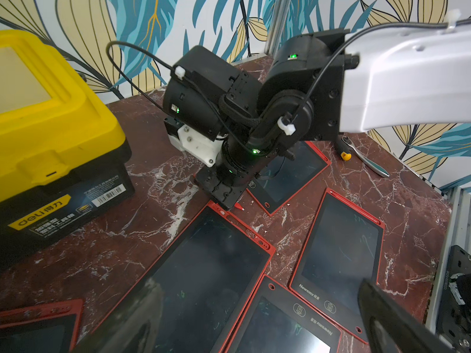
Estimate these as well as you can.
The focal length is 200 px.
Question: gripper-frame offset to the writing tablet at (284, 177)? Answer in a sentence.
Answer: Shift 5.5 cm to the right, 11.0 cm down and 32.3 cm forward.

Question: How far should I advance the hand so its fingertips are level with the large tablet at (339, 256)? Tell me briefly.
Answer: I'd say 20.2 cm.

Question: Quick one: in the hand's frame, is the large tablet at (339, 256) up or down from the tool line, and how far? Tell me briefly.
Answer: It's 20.4 cm down in the gripper's frame.

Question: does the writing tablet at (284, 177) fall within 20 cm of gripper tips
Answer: No.

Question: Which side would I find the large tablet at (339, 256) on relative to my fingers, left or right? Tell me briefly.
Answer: Confirmed: right.

